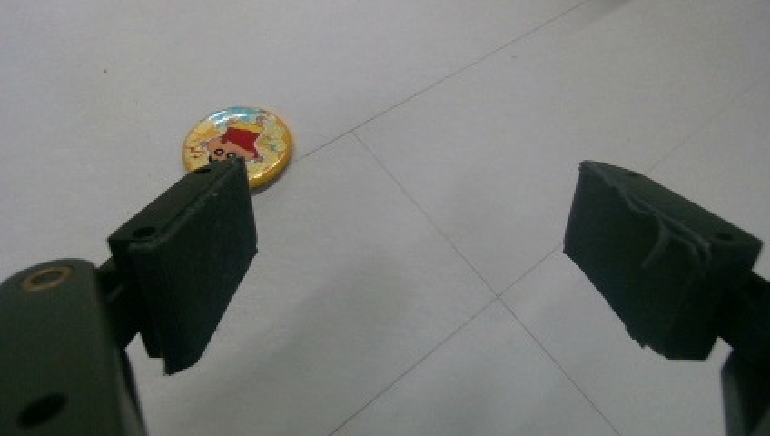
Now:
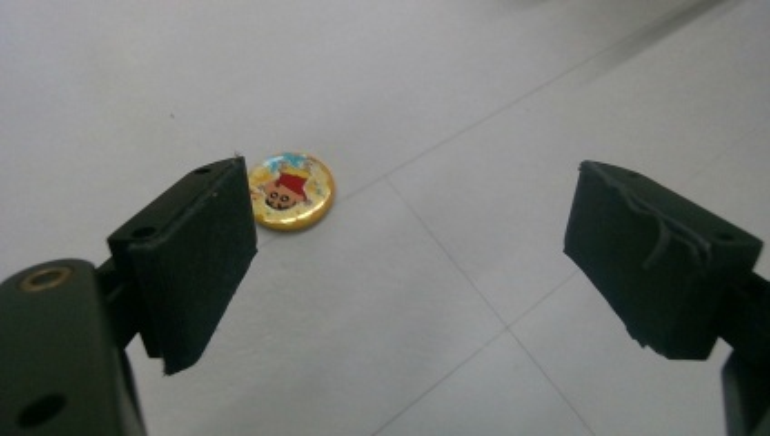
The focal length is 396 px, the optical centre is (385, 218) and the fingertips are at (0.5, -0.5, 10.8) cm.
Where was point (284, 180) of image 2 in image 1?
[231, 135]
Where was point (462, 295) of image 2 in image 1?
[443, 261]
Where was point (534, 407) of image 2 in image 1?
[532, 389]
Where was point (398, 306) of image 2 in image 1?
[367, 275]
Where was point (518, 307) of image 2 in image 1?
[509, 273]
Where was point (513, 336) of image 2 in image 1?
[504, 307]
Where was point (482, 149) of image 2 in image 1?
[464, 99]
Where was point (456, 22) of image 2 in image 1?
out of view
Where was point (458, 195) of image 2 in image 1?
[437, 149]
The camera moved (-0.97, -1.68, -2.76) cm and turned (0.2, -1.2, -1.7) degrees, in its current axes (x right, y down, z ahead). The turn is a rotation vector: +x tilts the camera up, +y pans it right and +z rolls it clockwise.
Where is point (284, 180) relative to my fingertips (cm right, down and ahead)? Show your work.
Same point in image 1: (231, 135)
Lens distortion: small
Without the rotation = (231, 135) rotated by (-0.2, 1.2, 1.7) degrees = (243, 133)
Disparity in y = 133 - 180 = -47 px
Pixels from centre = 133 - 218 = -85 px
Depth = (focal length * move down - pixels from centre * move ahead) / disparity = (396 * (-1.68) - (-85) * (-2.76)) / (-47) = (-665.28 - 234.6) / (-47) = -899.88 / (-47) = 19.1 cm
Right of the camera = (x - centre x) * depth / focal length = (284 - 385) * 19.1 / 396 = -4.9 cm
Down from the camera = (y - centre y) * depth / focal length = (180 - 218) * 19.1 / 396 = -1.8 cm
From the fingertips = (right, down, depth) - fingertips = (-4.9, -1.8, 19.1) - (0.5, -0.5, 10.8) = (-5.4, -1.3, 8.3) cm
If I closed now, would that point be between the fingertips? no
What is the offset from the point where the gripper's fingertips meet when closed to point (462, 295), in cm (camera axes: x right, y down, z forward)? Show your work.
Same point in image 1: (443, 261)
Lens distortion: small
Without the rotation = (443, 261) rotated by (-0.2, 1.2, 1.7) degrees = (450, 264)
Disparity in y = 264 - 295 = -31 px
Pixels from centre = 264 - 218 = 46 px
Depth = (focal length * move down - pixels from centre * move ahead) / disparity = (396 * (-1.68) - 46 * (-2.76)) / (-31) = (-665.28 - (-126.96)) / (-31) = -538.32 / (-31) = 17.4 cm
Right of the camera = (x - centre x) * depth / focal length = (462 - 385) * 17.4 / 396 = 3.4 cm
Down from the camera = (y - centre y) * depth / focal length = (295 - 218) * 17.4 / 396 = 3.4 cm
From the fingertips = (right, down, depth) - fingertips = (3.4, 3.4, 17.4) - (0.5, -0.5, 10.8) = (2.9, 3.9, 6.6) cm
If I closed now, would that point be between the fingertips? no
